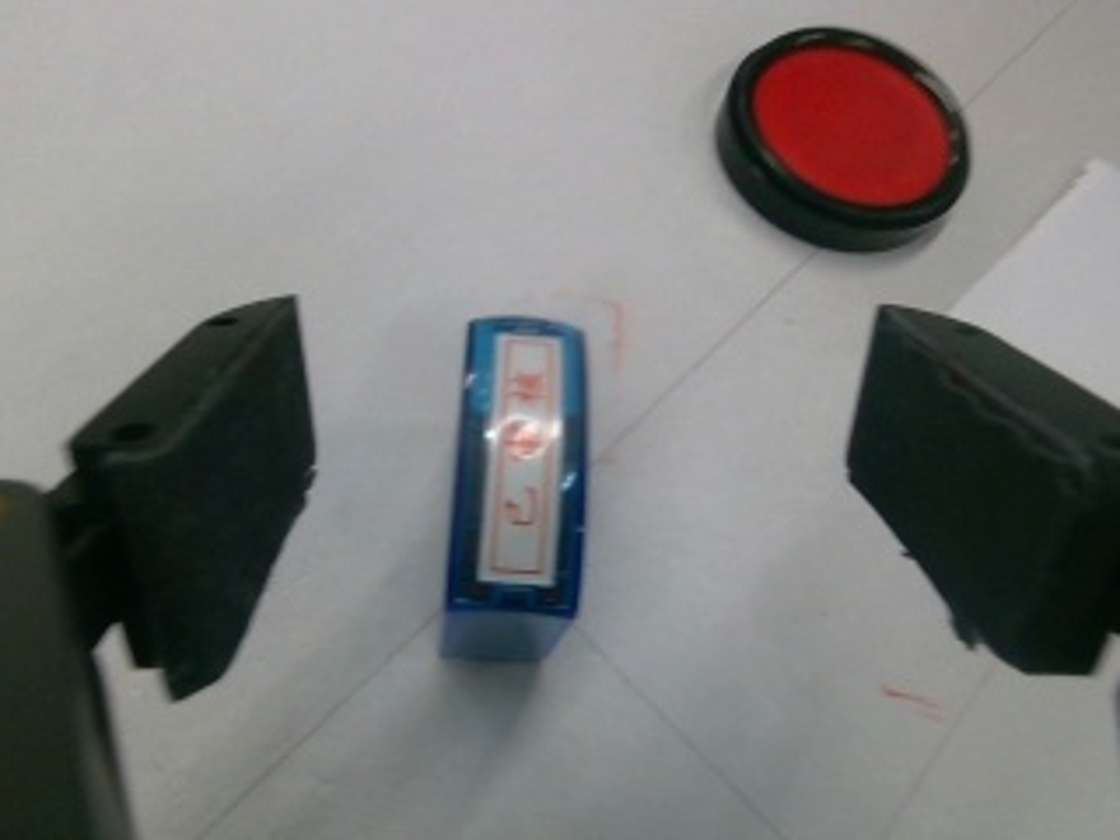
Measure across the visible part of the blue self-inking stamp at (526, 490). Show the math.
Real size ≈ 1.8 cm
Edges: (458, 485), (583, 495)
Apparent size = √((583 − 458)² + (495 − 485)²) = 125 px
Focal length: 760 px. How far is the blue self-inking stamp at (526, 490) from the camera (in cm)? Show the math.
Depth = focal length × real size ÷ apparent size = 760 × 1.8 ÷ 125 = 10.9 cm
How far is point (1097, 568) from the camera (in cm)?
7.5
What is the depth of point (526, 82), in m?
0.21
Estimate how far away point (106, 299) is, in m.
0.17
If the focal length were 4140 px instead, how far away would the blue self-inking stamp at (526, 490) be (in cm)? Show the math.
Depth = focal length × real size ÷ apparent size = 4140 × 1.8 ÷ 125 = 59.6 cm
